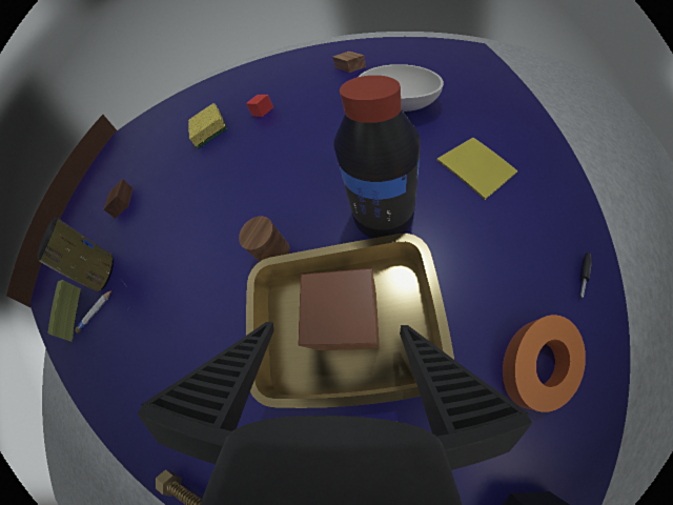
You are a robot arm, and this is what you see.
1. Which way, and how far, should the hand shift sideways to be centered on the plug at (585,273)? (Unit: m) A rough figure will do.
0.21 right
2. What lateral offset separates the cylinder at (263,239) from the gripper's fingertips? (Unit: m) A rough figure will do.
0.05 left
3. Which way is the bowl at (412,84) from the gripper, left or right?
right
4. Does the hand's line of travel pass the bottle at (378,156) at a distance of 0.04 metres or less? Reply YES or NO.
NO
5. Give the horizontal offset in the image from the fingertips to the tile at (477,167). (Unit: m) A rough figure will do.
0.13 right
6. What is the remaining forward travel for the fingers to reach the cylinder at (263,239)? (Unit: m) A rough figure will do.
0.05
7. For a student exercise: find the displacement, in the gripper frame, from the fingertips to the tray at (346,366). (Unit: m) A rough figure will do.
0.01 right, 0.04 down, 0.01 forward
8. In the end effector's frame, what is the left/right and up/down move toward the roll of tape at (524,364)? (Unit: m) A rough figure will do.
0.12 right, 0.02 down
